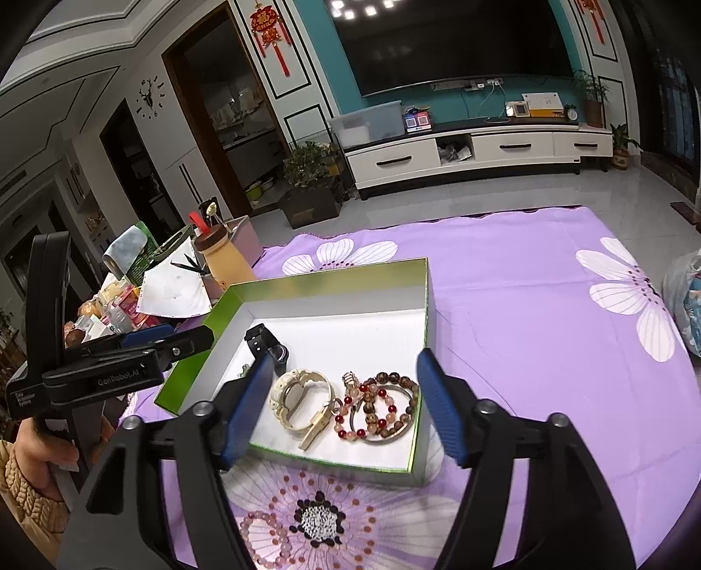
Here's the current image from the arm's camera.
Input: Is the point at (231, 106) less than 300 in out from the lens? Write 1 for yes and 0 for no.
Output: 1
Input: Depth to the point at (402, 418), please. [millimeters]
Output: Around 203 mm.
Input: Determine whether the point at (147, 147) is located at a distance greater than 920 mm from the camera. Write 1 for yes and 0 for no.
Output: 1
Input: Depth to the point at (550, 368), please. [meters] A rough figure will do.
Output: Roughly 0.19 m.
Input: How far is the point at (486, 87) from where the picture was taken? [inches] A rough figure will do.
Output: Looks like 53 in.
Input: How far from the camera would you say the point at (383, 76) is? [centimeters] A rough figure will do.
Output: 144 cm or so.
